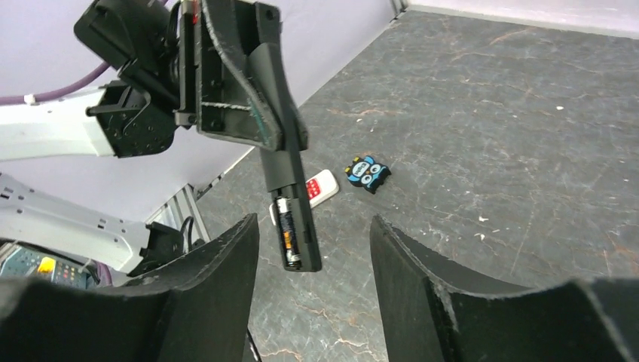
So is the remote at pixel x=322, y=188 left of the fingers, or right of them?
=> Right
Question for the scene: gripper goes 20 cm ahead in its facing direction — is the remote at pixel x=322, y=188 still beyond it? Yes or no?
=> Yes
